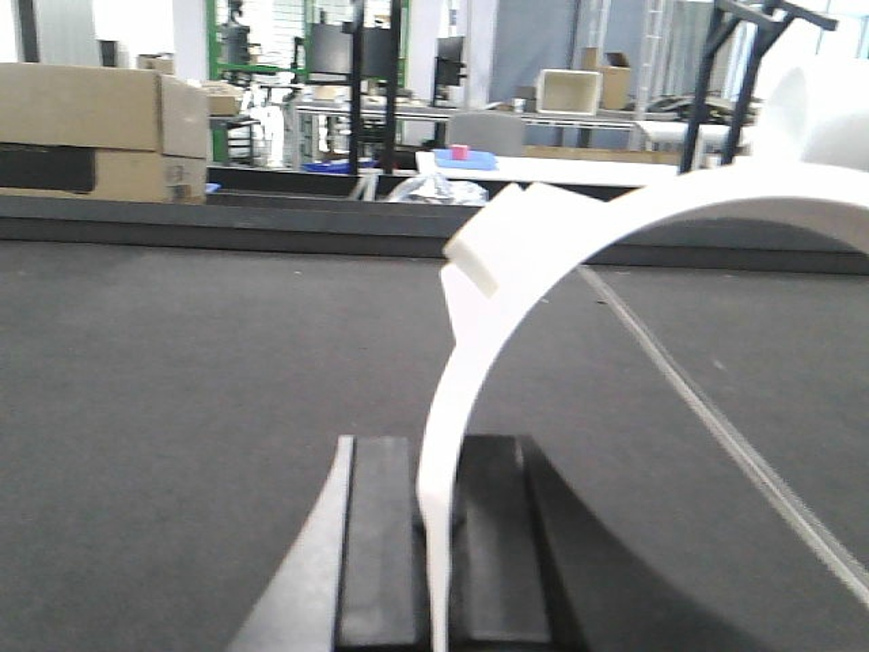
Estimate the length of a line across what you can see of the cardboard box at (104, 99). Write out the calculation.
Physical size ~ 12.3 cm
Opposite edges: (100, 147), (107, 68)
Apparent size = sqrt((107 - 100)**2 + (147 - 68)**2) = 79 px
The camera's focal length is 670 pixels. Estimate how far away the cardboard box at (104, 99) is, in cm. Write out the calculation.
Depth = focal length * physical size / apparent size = 670 * 12.3 / 79 = 104.3 cm
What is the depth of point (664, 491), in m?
0.565
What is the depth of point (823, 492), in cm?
57.8
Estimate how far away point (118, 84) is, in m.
1.077
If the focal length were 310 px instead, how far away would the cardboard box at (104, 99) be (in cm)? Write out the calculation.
Depth = focal length * physical size / apparent size = 310 * 12.3 / 79 = 48.3 cm
